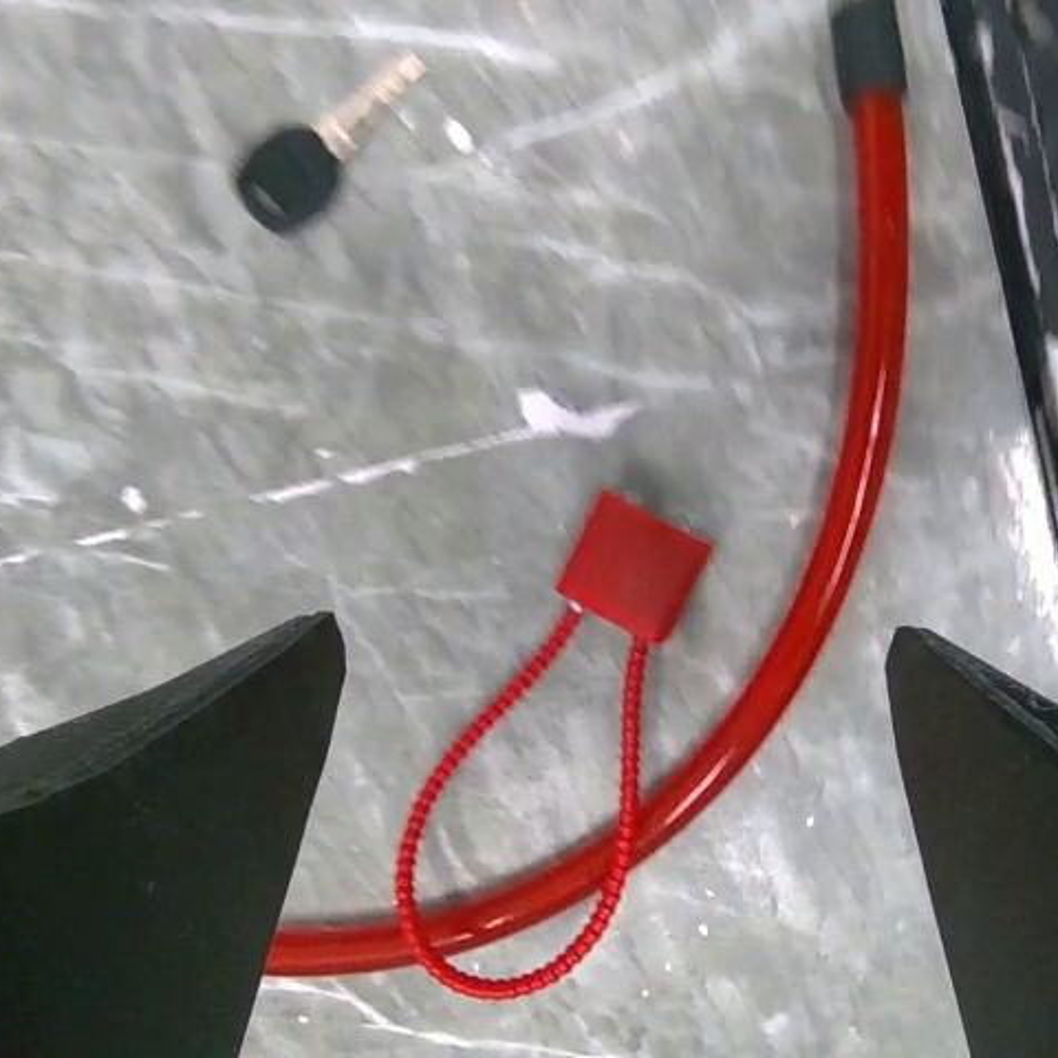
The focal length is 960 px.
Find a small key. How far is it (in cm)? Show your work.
Position in the image: (287, 177)
Endpoints: (252, 215), (413, 54)
Apparent size = sqrt((413 - 252)**2 + (215 - 54)**2) = 228 px
Actual size ~ 6.4 cm
Depth = focal length * actual size / apparent size = 960 * 6.4 / 228 = 26.9 cm
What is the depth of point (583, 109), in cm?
26.0
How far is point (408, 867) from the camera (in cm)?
25.6
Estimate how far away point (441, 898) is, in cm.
27.9
